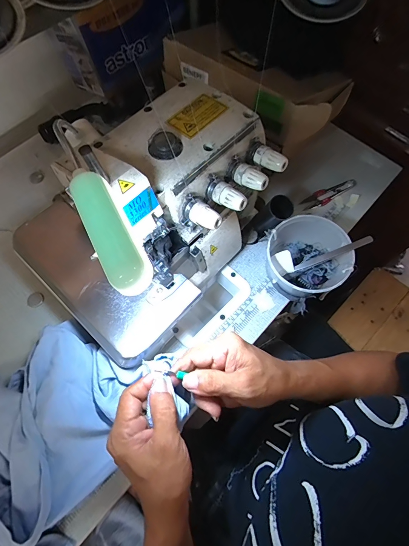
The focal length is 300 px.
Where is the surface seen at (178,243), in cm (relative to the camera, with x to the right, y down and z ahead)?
(-3.1, -3.6, 36.6)

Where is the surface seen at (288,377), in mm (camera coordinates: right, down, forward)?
(78, 97, 282)

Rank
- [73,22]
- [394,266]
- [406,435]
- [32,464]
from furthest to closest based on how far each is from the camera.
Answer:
[394,266], [73,22], [32,464], [406,435]

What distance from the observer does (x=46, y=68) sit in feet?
1.915

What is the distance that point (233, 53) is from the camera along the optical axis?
1.578ft

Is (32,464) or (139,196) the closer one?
(139,196)

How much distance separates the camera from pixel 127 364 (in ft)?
1.078

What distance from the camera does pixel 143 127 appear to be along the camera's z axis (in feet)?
1.078

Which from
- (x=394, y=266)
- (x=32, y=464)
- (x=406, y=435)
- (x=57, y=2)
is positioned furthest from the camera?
(x=394, y=266)

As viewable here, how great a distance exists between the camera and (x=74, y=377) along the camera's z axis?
348 millimetres

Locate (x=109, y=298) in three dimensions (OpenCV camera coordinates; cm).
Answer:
(-10.8, 2.9, 34.3)

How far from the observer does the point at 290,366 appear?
0.296 m

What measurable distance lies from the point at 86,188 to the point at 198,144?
16.8cm

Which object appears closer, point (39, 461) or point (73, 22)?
point (39, 461)

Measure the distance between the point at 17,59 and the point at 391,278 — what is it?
0.880 m

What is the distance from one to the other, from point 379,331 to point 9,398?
68.0 cm

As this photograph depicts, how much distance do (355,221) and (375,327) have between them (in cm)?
28.8

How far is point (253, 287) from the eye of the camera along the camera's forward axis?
1.505 ft

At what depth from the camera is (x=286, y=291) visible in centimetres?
44.3

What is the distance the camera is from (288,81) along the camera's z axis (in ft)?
1.517

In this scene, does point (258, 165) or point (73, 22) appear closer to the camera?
point (258, 165)

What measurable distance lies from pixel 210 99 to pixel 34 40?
0.427m

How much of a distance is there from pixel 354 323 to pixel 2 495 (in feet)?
2.154
